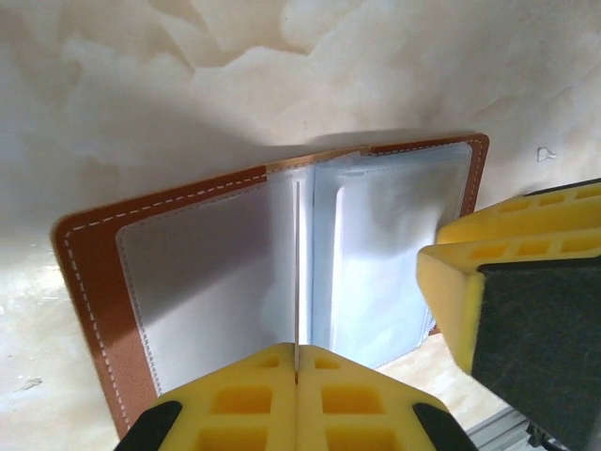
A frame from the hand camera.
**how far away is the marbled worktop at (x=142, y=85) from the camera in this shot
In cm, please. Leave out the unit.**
9.5

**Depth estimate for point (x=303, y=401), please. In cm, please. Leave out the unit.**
6.4

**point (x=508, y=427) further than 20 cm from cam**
Yes.

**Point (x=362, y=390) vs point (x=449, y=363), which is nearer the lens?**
point (x=362, y=390)

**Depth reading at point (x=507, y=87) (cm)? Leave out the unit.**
14.9

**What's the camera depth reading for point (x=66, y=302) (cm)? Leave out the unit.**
11.0

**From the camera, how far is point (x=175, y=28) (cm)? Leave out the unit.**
9.3

